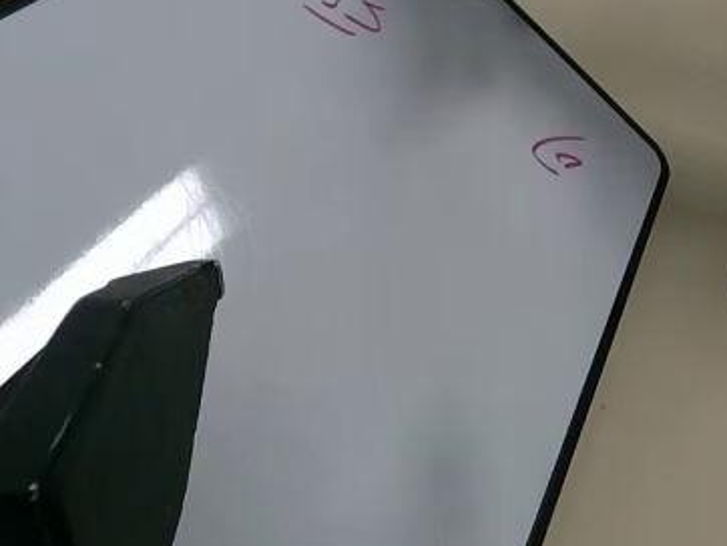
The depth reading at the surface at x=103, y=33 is 8.0 in.
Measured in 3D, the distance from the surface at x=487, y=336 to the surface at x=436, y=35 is 4.6 in.
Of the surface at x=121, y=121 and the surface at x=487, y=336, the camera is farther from the surface at x=487, y=336.
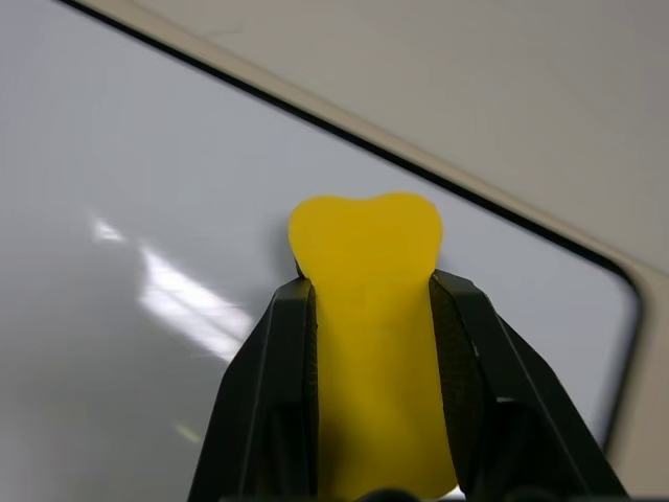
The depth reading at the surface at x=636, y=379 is 4.1 in.
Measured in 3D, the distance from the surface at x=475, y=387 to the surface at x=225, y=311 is 2.7 in.
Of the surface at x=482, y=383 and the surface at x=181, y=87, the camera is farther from the surface at x=181, y=87.
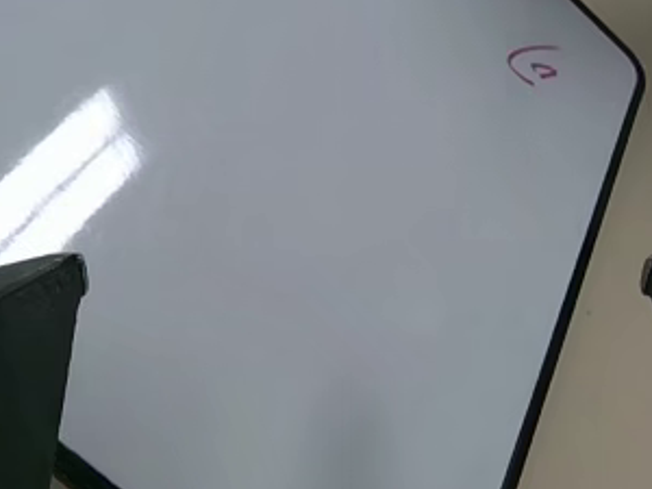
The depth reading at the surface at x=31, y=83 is 7.6 in.
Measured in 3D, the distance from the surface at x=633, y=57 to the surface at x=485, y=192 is 5.0 in.
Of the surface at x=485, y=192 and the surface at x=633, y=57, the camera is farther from the surface at x=633, y=57.
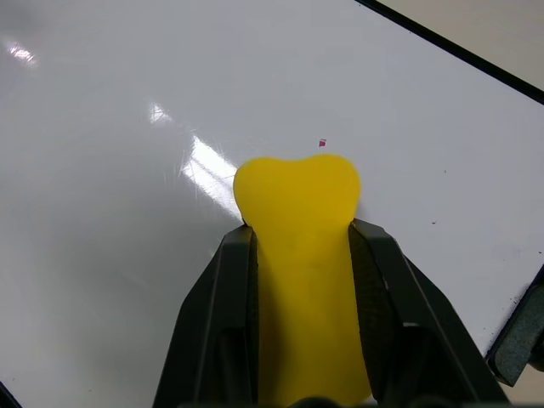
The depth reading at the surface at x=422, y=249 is 4.5 in.
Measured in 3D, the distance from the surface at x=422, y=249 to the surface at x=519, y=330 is 1.5 in.
